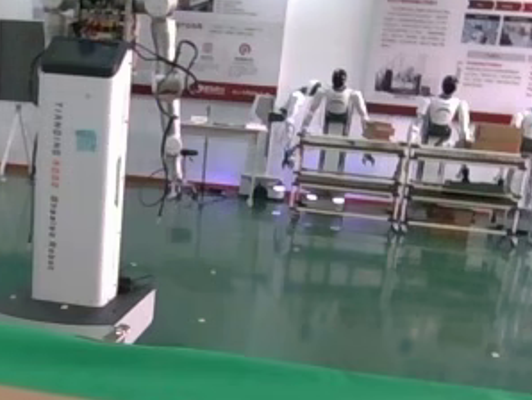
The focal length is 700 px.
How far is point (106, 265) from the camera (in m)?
2.657
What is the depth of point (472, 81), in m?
5.973
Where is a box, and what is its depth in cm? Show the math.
Pixel: (495, 138)
Opposite edges: (475, 138), (520, 138)
Size in pixels = 520 - 475 = 45 px
Actual size ≈ 34.0 cm
Depth = focal length · actual size / size in pixels = 700 · 34.0 / 45 = 528.9 cm
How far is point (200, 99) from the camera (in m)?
6.383
